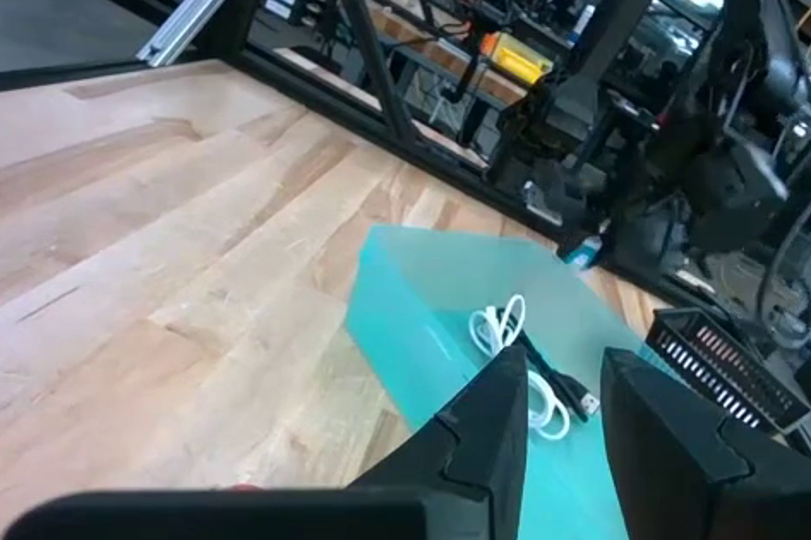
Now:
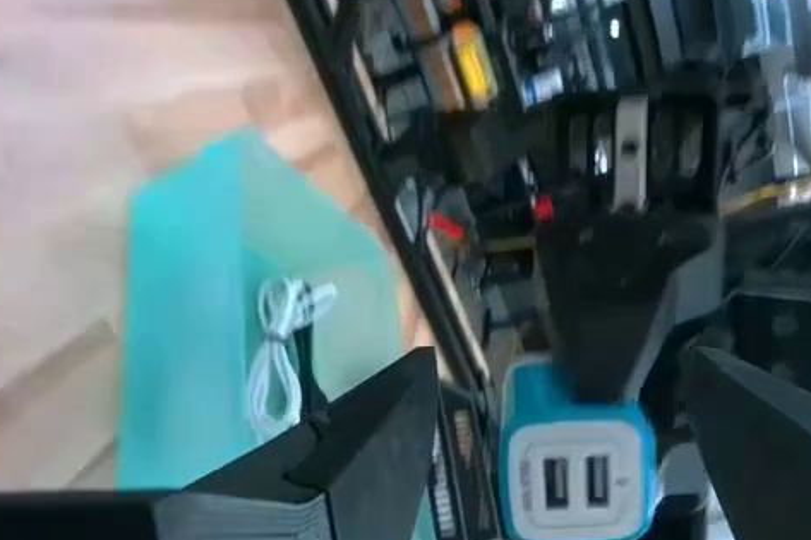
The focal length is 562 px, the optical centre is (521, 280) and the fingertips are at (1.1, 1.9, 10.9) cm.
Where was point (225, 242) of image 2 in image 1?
[419, 312]
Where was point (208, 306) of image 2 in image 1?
[433, 355]
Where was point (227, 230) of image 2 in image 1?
[415, 303]
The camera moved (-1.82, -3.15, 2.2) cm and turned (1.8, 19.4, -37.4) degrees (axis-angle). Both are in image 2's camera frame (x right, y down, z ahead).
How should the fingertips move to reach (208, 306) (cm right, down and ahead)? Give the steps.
Same point in image 1: (433, 355)
Lens distortion: small
Corrected for the turn = (433, 355) rotated by (-1.8, -19.4, 37.4) degrees = (193, 239)
Shift in y = 239 - 306 = -67 px
Pixels from centre = 239 - 280 = -41 px
Depth = (focal length × move down - pixels from centre × move ahead) / shift = (562 × (-3.15) - (-41) × 2.2) / (-67) = (-1770.3 - (-90.2)) / (-67) = -1680.1 / (-67) = 25.1 cm
Right of the camera = (x - centre x) × depth / focal length = (208 - 521) × 25.1 / 562 = -14.0 cm
Down from the camera = (y - centre y) × depth / focal length = (306 - 280) × 25.1 / 562 = 1.2 cm
From the fingertips = (right, down, depth) - fingertips = (-14.0, 1.2, 25.1) - (1.1, 1.9, 10.9) = (-15.1, -0.7, 14.2) cm
Would the fingertips close on that exact spot? no
